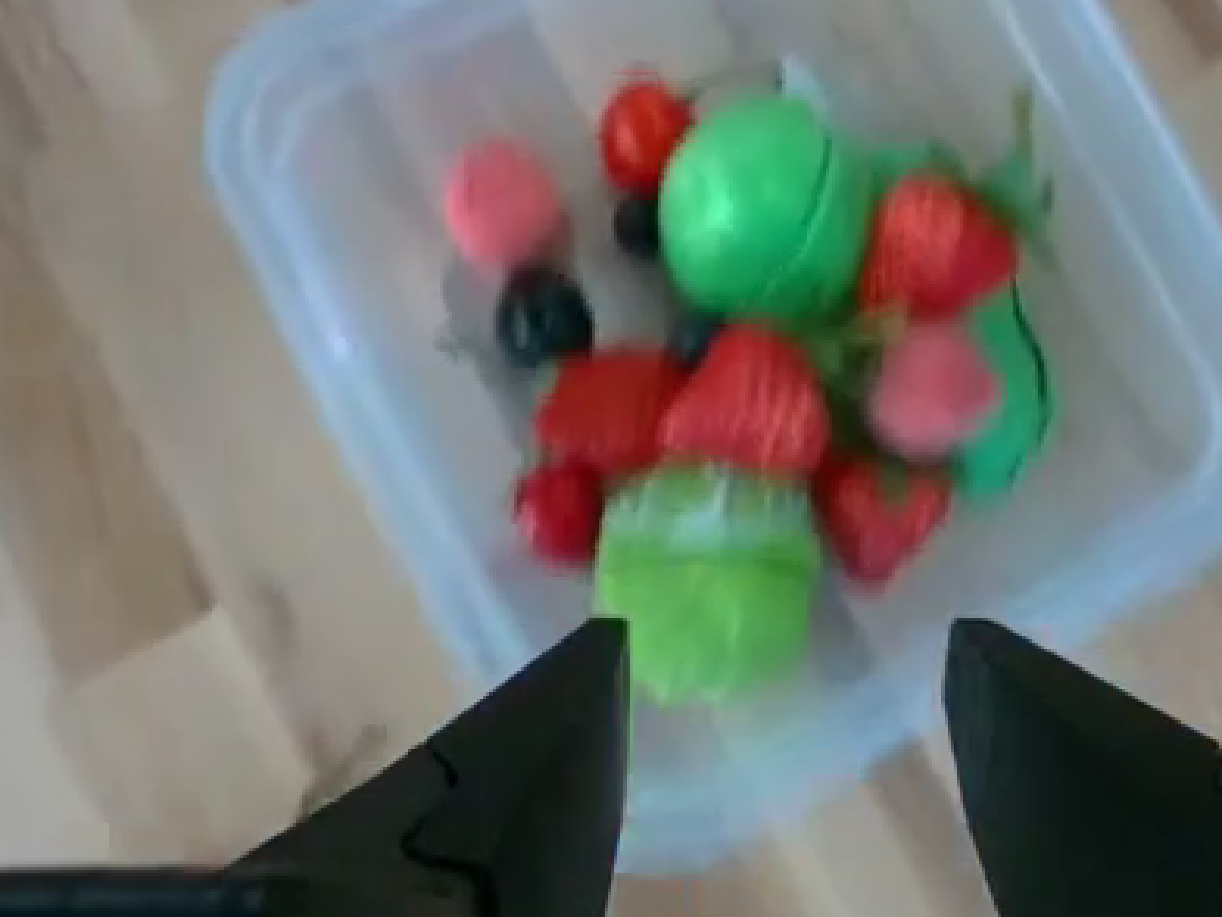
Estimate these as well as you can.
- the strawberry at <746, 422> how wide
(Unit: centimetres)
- 3.0 centimeters
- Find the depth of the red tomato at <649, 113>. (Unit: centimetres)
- 23.3 centimeters
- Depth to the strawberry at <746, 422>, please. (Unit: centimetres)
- 20.9 centimeters
